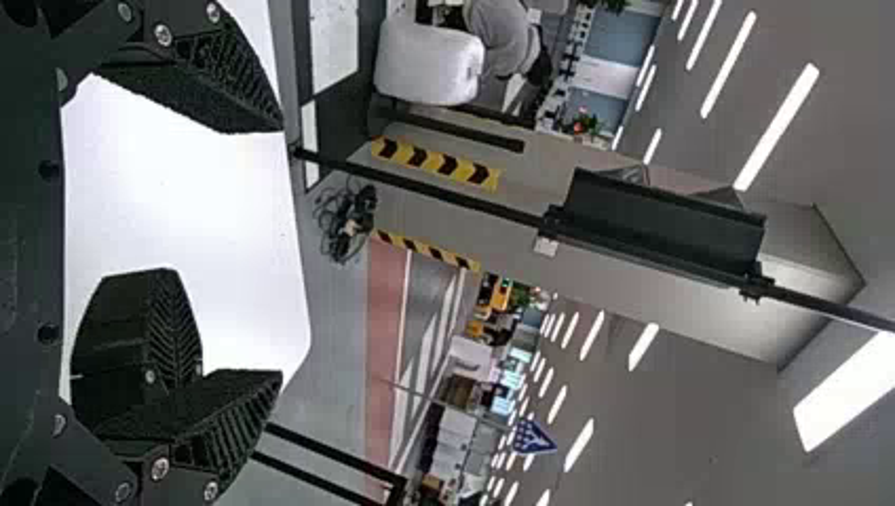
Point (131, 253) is 0 centimetres above the tabletop.
